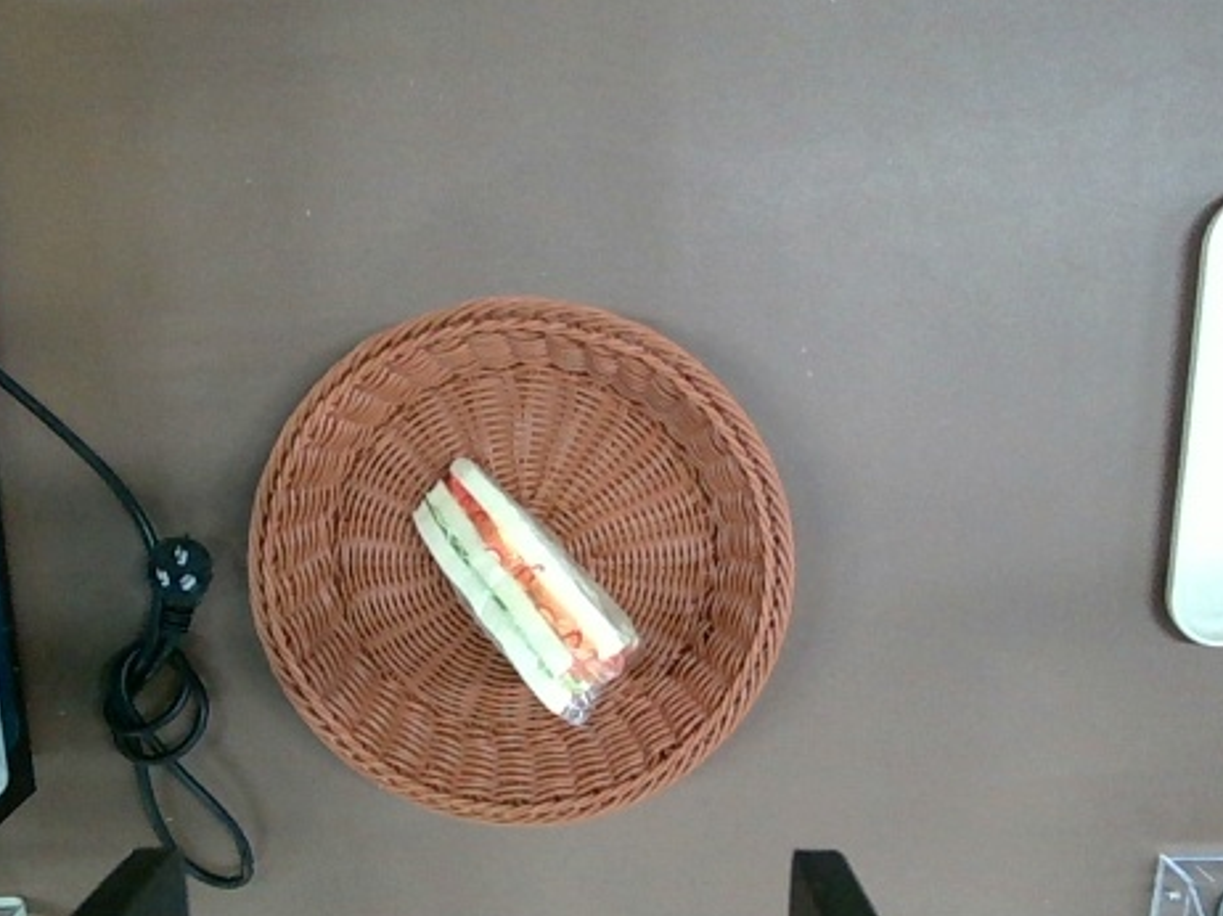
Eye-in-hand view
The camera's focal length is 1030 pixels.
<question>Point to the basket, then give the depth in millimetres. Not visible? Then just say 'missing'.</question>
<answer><353, 655>, 598 mm</answer>
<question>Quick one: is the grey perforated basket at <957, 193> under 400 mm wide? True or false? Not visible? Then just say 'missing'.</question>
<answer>missing</answer>
